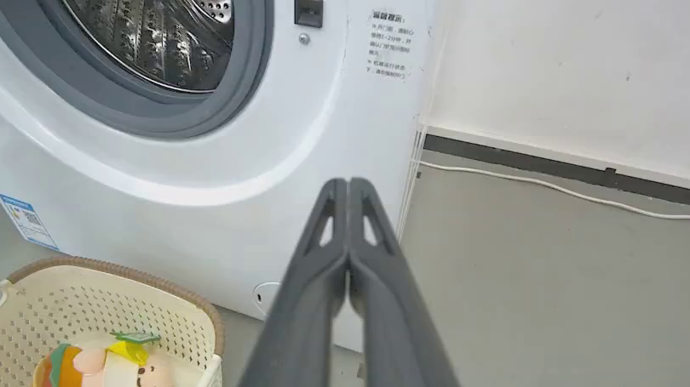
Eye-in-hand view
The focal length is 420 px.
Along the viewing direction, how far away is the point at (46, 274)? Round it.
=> 53 centimeters
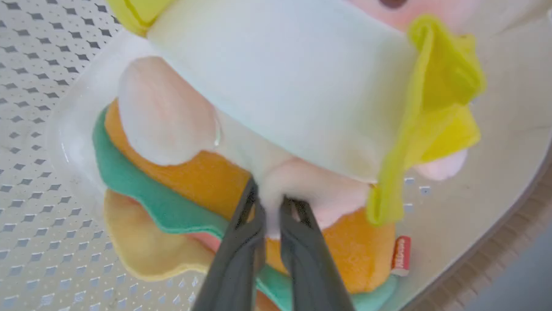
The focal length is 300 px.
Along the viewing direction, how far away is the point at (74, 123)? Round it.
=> 25 centimeters
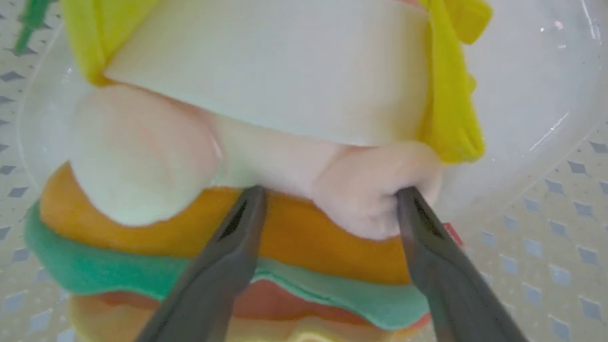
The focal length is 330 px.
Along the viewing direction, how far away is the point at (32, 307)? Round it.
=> 15 centimeters
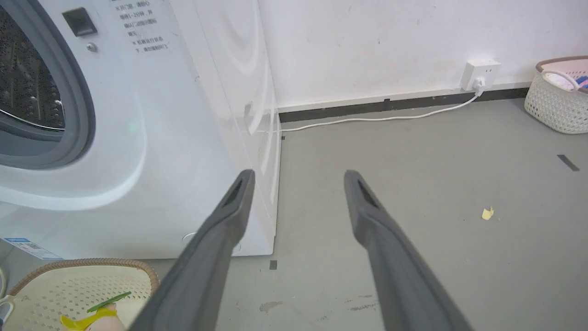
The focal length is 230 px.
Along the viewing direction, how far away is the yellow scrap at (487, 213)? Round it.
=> 54 centimeters
